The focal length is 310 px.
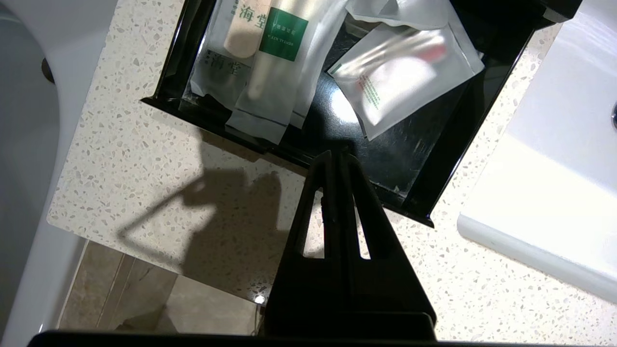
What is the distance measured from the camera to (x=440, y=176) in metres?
0.23

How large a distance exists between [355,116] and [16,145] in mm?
546

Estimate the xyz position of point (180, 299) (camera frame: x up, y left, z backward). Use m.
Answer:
(-0.481, 0.508, -1.232)

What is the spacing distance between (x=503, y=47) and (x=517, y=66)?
53mm

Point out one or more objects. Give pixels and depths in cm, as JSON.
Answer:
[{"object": "pale-ended packet", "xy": [240, 38], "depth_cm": 21.1}, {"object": "green label", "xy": [283, 34], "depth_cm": 20.8}, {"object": "frosted sachet", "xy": [405, 73], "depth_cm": 22.4}]

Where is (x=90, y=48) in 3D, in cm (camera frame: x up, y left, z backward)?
(18.5, 31.4, -44.7)

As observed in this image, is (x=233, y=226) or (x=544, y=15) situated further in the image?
(x=233, y=226)

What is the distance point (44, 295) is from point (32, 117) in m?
0.30

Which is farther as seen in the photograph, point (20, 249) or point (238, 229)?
point (20, 249)

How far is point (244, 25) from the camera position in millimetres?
208

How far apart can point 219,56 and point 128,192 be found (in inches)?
5.33

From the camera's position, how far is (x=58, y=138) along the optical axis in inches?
18.71

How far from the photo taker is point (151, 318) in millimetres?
1219

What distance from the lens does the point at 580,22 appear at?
0.37 metres

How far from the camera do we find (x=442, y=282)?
0.28 meters

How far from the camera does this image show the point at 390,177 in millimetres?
252

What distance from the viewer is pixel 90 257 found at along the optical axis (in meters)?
0.54

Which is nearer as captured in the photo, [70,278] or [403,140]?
[403,140]
